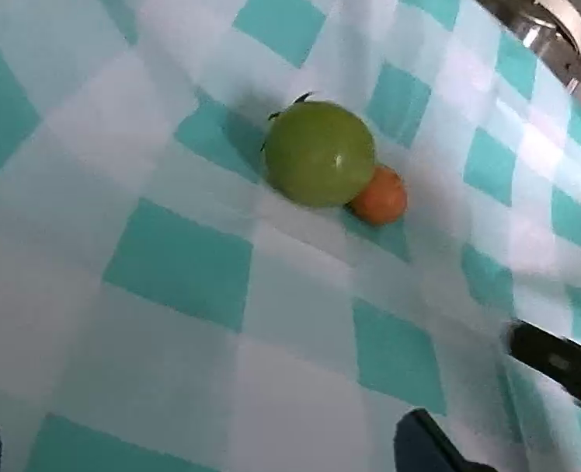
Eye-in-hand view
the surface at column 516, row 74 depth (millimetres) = 401
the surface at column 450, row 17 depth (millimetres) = 366
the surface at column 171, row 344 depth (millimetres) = 158
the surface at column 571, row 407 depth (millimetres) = 302
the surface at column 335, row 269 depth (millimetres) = 247
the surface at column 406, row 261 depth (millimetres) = 301
